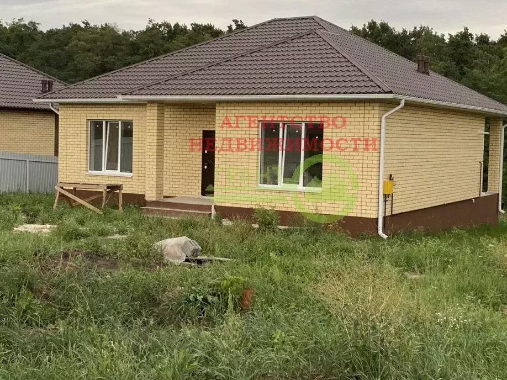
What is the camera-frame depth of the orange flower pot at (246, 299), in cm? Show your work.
Opposite edges: (249, 288), (243, 309)
Actual size across the view ~ 24.1 cm
Size in pixels = sqrt((249 - 243)**2 + (309 - 288)**2) = 22 px
Focal length ~ 630 px
Depth = focal length * actual size / size in pixels = 630 * 24.1 / 22 = 690.1 cm
